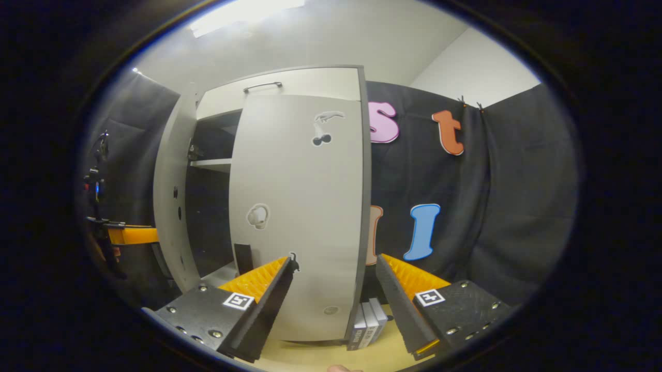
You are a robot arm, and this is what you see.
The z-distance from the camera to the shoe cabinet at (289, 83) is 346 mm.
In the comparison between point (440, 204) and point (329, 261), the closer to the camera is point (329, 261).
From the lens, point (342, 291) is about 318 mm away.
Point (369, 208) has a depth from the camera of 324 mm.
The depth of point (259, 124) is 327 mm.
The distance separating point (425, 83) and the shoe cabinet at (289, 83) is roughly 2093 mm.
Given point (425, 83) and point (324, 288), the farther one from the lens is point (425, 83).
